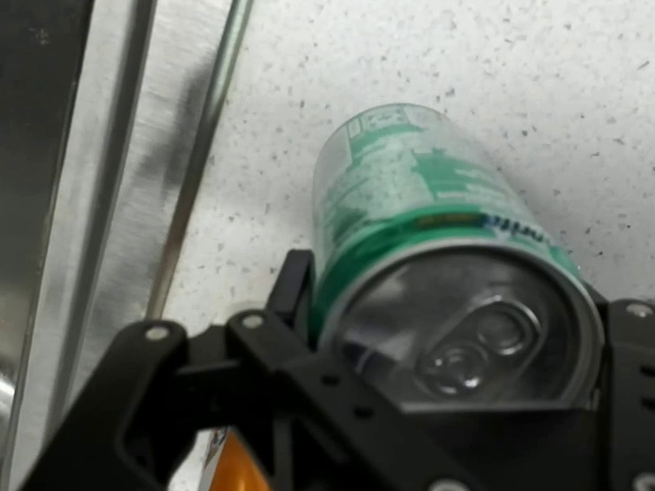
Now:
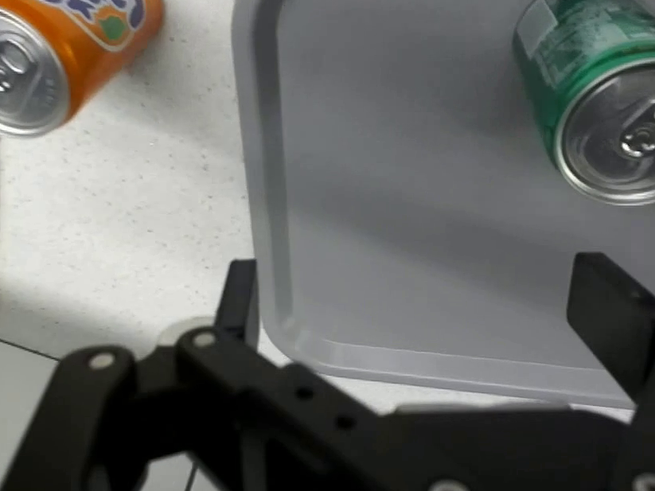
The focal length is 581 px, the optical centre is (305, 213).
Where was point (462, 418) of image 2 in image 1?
on the gripper
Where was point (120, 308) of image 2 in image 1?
out of view
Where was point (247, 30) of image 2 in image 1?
hidden
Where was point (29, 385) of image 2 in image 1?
out of view
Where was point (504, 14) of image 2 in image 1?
out of view
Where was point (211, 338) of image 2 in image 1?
on the gripper
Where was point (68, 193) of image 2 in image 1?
out of view
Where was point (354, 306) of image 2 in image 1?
out of view
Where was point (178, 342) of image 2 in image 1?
on the gripper
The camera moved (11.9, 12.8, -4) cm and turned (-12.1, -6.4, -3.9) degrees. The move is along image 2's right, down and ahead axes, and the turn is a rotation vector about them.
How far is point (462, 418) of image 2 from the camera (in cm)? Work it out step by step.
Match in image 1: it moves with the camera, so can't triangulate
Estimated depth ≈ 9.4 cm
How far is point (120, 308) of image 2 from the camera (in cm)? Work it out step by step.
Match in image 1: out of view, so can't triangulate
Estimated depth ≈ 44.6 cm
